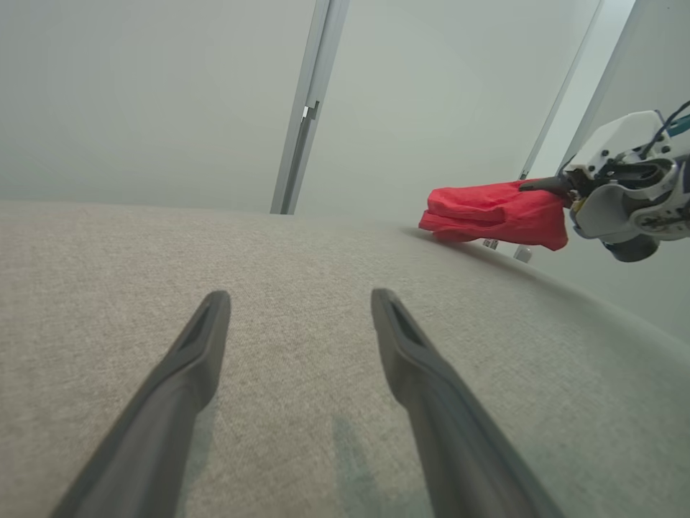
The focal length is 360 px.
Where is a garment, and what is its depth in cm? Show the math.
Pixel: (493, 216)
Edges: (492, 239), (497, 183)
Apparent size = sqrt((497 - 492)^2 + (239 - 183)^2) = 56 px
Physical size ≈ 6.6 cm
Depth = focal length * physical size / apparent size = 360 * 6.6 / 56 = 42.4 cm
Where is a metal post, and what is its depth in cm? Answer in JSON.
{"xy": [298, 129], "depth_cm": 70.8}
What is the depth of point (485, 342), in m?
0.21
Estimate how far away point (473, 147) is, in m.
1.05
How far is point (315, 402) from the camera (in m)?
0.13
